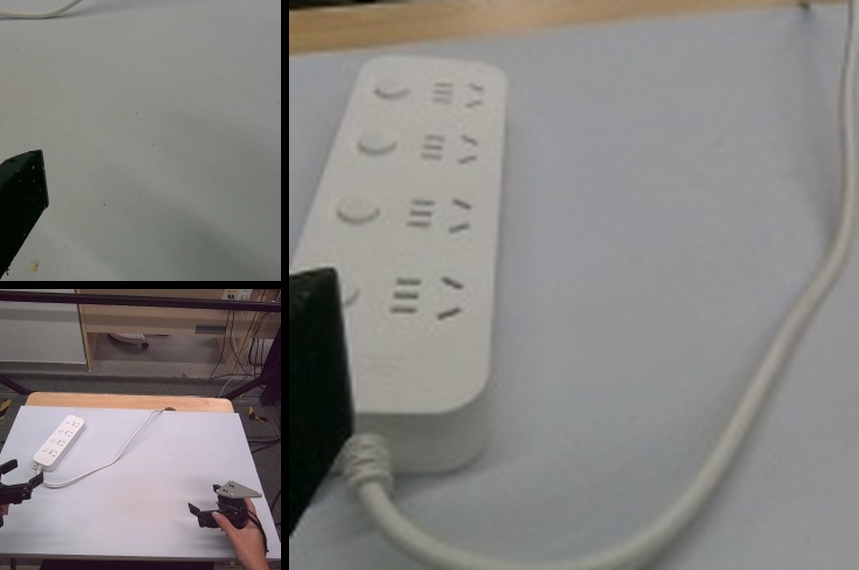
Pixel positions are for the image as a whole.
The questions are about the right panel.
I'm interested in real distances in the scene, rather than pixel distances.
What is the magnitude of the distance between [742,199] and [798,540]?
17.1 cm

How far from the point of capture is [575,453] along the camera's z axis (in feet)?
0.820

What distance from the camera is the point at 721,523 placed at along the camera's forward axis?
23.8 cm

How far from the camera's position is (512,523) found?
0.759 feet

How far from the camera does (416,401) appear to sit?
22.1cm

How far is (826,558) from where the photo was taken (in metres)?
0.232

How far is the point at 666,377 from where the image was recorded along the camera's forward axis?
276 mm

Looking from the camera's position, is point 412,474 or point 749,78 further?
point 749,78

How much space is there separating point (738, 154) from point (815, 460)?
0.589 feet

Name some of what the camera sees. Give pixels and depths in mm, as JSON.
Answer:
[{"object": "strip", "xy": [412, 227], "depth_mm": 273}]

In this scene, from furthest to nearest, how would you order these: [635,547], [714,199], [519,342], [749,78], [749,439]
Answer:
[749,78]
[714,199]
[519,342]
[749,439]
[635,547]

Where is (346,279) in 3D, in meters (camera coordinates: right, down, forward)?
(-0.075, -0.002, 0.251)

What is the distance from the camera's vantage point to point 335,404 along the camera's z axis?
0.305ft

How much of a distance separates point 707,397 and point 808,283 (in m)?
0.083

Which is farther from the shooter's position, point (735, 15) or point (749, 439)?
point (735, 15)

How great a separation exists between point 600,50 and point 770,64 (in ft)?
0.348

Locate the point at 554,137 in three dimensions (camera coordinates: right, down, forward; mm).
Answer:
(-9, -74, 378)

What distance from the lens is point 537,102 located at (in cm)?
39.9
